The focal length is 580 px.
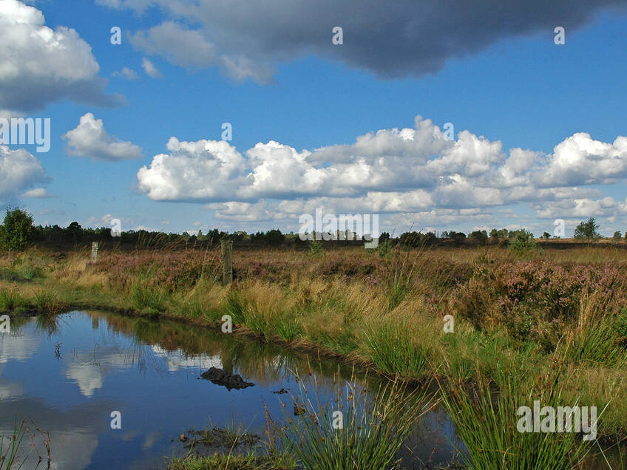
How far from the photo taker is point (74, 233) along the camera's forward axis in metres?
55.5

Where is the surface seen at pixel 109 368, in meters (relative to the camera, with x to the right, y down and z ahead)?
(-3.33, 2.19, 9.51)

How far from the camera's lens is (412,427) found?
20.0ft

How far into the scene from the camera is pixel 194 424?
646 cm

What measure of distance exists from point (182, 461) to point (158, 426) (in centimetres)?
153

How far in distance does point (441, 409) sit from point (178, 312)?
31.5 ft

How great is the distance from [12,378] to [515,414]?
24.5 ft

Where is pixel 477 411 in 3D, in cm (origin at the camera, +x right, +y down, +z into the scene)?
(139, 150, 477)

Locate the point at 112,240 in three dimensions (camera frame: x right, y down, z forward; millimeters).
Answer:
(-17727, 551, 51930)

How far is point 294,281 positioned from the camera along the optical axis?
47.0ft

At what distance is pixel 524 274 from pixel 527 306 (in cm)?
50

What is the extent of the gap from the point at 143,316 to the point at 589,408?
1264cm

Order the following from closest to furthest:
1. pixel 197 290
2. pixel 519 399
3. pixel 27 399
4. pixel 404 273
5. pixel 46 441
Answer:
pixel 519 399 < pixel 46 441 < pixel 27 399 < pixel 404 273 < pixel 197 290

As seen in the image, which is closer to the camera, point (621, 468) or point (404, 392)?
point (621, 468)

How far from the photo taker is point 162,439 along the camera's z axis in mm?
5962

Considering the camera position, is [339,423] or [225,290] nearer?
[339,423]

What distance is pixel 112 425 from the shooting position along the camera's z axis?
6.46 m

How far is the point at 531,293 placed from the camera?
28.4 feet

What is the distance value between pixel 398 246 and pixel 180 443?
27.6 ft

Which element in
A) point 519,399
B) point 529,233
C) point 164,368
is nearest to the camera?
point 519,399

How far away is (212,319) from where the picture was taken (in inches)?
539

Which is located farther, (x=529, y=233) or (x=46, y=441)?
(x=529, y=233)

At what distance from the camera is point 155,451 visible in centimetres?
560
